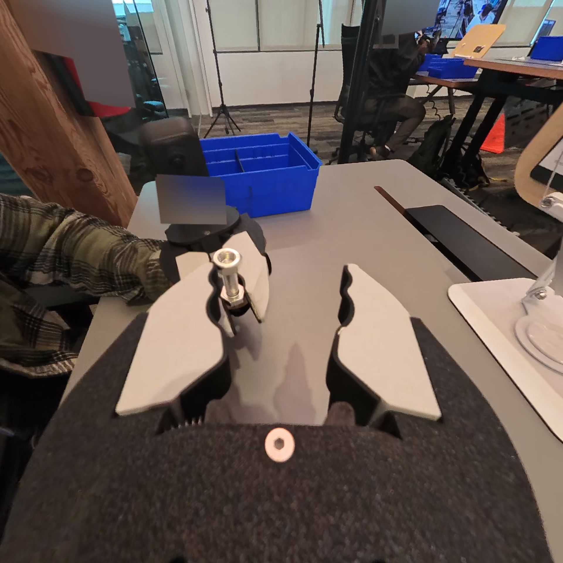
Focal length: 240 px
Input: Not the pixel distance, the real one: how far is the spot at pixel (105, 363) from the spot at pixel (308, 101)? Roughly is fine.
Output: ~555 cm
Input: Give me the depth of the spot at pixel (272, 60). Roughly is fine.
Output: ~387 cm
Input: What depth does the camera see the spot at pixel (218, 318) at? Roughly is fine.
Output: ~11 cm
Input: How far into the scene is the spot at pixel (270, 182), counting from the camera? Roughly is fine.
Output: ~45 cm
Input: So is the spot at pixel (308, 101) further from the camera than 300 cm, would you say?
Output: yes
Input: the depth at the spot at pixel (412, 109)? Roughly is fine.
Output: ~199 cm
